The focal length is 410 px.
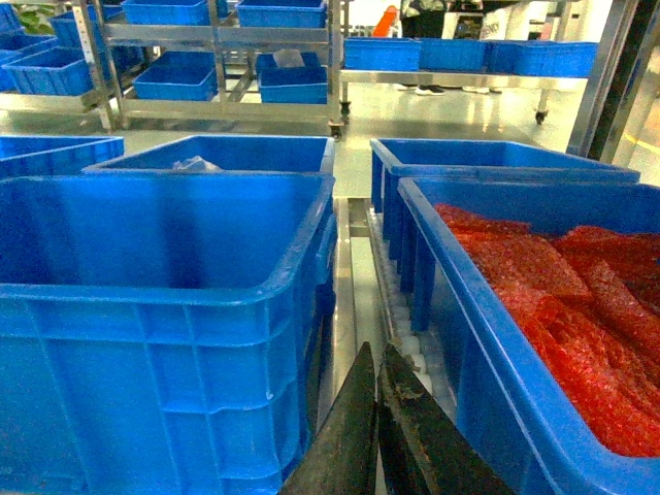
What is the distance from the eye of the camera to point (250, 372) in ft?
0.766

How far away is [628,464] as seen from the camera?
0.138 metres

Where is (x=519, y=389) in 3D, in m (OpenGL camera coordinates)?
(0.077, -0.057, -0.176)

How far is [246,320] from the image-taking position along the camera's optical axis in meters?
0.217

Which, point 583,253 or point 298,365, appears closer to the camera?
point 298,365

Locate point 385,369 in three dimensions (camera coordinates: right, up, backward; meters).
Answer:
(0.010, -0.024, -0.086)

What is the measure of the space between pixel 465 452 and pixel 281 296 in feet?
0.562

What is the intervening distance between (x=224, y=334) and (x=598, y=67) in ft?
2.904

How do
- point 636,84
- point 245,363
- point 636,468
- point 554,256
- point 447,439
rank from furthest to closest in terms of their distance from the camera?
point 636,84
point 554,256
point 245,363
point 636,468
point 447,439

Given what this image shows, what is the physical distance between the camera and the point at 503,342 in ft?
0.669

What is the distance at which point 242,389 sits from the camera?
0.782 ft

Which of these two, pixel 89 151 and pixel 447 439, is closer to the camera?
pixel 447 439

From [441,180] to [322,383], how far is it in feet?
1.072

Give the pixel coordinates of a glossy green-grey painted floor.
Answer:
(442,113)

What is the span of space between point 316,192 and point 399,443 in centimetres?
46.9

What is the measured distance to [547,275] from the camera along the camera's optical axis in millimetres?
433

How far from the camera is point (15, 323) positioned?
224 mm

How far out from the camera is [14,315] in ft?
0.726
